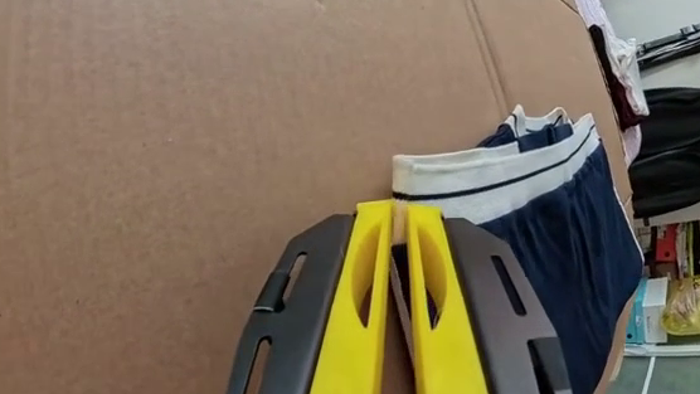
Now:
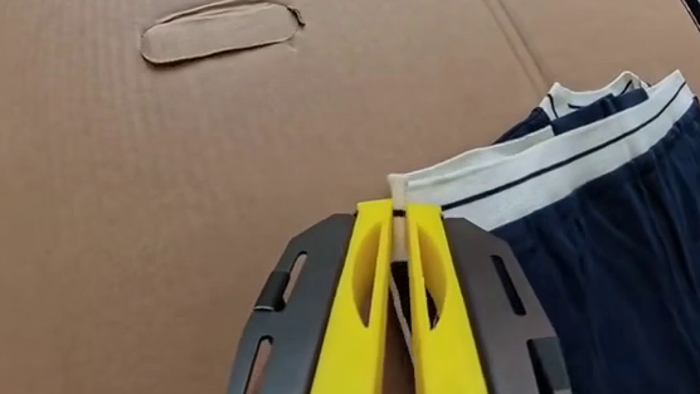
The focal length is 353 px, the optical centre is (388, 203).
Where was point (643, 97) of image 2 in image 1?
[570, 132]
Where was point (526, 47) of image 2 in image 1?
[495, 67]
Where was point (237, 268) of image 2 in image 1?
[252, 236]
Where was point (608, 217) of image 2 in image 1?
[547, 228]
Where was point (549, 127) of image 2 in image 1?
[516, 143]
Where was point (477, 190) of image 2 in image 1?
[468, 186]
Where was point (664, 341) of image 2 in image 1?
[575, 336]
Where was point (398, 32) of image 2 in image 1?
[407, 22]
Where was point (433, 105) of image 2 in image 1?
[431, 99]
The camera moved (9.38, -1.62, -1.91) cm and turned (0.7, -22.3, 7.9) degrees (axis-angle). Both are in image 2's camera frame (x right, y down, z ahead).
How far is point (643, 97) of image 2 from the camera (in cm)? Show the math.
Match in image 1: (570, 132)
Lens distortion: too large to triangulate
Depth by eye ≈ 36.3 cm
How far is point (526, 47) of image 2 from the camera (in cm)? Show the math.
Match in image 1: (495, 67)
Lens distortion: too large to triangulate
Depth by eye ≈ 33.2 cm
